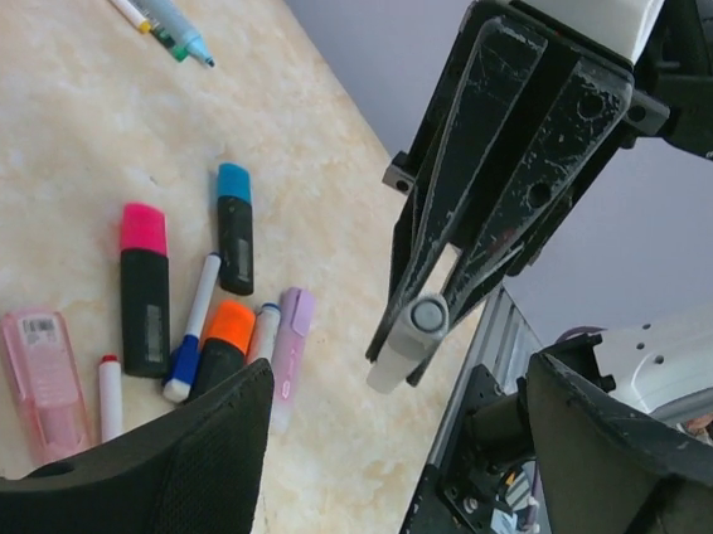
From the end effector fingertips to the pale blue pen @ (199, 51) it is 41.6 cm.
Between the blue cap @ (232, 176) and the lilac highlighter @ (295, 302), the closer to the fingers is the lilac highlighter.
